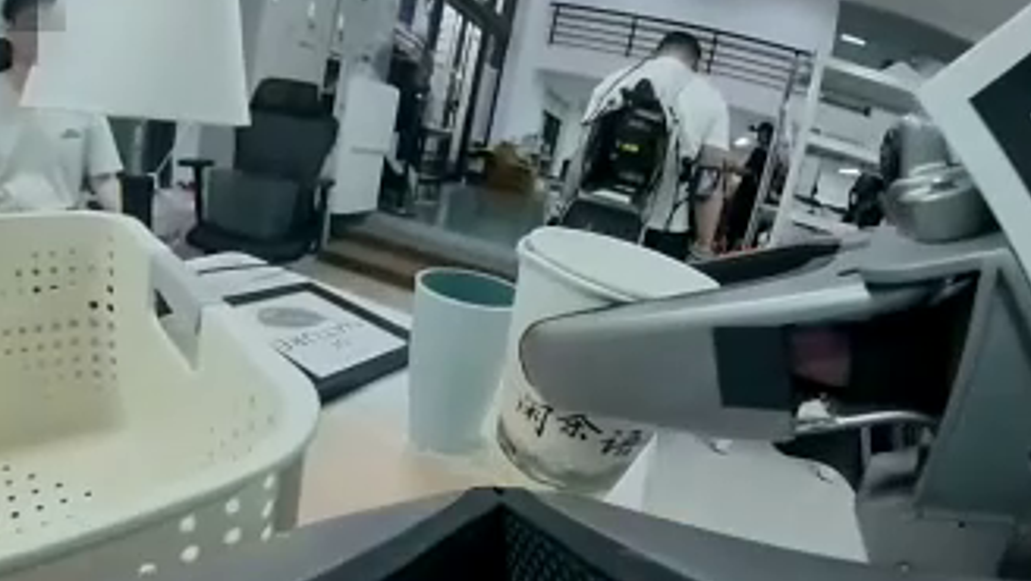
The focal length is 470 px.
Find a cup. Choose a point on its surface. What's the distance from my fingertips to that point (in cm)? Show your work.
Where the fingertips would meet: at (524, 480), depth ≈ 11.0 cm
Cup: at (463, 309), depth ≈ 29.4 cm
Forward = object depth − fingertip depth = 29.4 − 11.0 = 18.4 cm
Right of the fingertips ≈ -2.5 cm
Down from the fingertips ≈ -2.4 cm
Straight-line distance = √(forward² + right² + down²) = √(18.4² + (-2.5)² + (-2.4)²) = 18.7 cm
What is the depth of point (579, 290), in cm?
13.9
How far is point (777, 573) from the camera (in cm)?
6.1
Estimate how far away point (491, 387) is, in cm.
32.6
